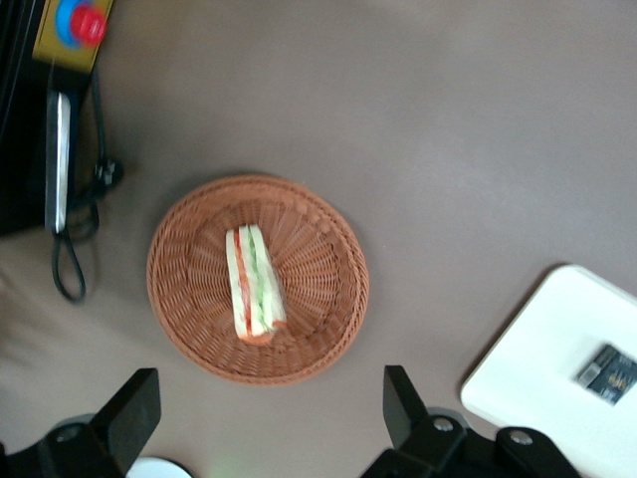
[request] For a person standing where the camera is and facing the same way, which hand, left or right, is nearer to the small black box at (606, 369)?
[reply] right
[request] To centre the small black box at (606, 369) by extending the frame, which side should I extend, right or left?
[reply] right
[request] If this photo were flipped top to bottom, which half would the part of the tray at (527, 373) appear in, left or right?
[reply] right
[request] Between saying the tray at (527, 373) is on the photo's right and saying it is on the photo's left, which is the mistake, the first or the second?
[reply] the second
